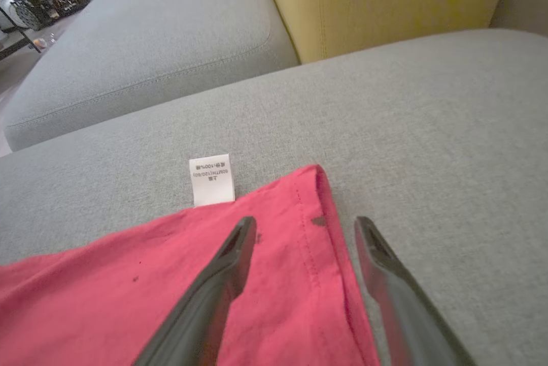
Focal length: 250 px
Does the small white tag fit in 0.63 inches of space side to side?
(a) Yes (b) No
b
Please compute the straight-line distance between the yellow cushion near 336,27 and the small white tag near 212,179.
(a) 19.2 inches (b) 12.5 inches
b
Nearer to camera: the yellow cushion, or the garment?
(a) the yellow cushion (b) the garment
b
